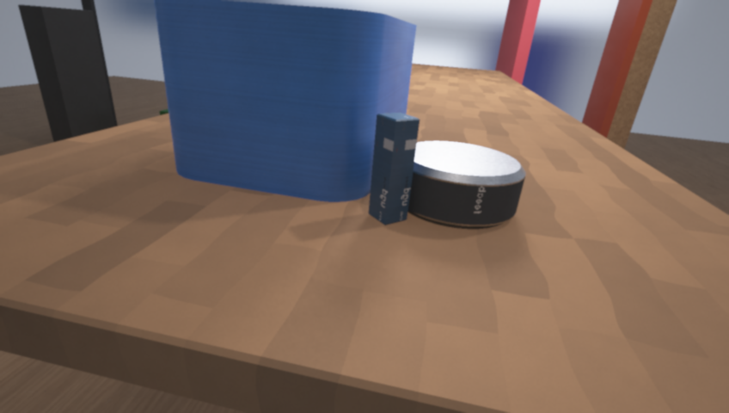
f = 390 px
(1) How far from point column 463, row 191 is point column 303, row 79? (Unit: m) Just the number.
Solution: 0.12
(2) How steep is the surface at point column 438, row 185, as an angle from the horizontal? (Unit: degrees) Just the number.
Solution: 90
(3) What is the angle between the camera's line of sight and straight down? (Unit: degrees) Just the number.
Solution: 66
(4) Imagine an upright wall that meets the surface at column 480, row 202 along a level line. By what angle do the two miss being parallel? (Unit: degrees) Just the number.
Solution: 0
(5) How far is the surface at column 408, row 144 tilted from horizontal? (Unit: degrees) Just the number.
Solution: 90
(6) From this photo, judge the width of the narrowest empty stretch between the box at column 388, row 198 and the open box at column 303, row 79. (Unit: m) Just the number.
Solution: 0.02
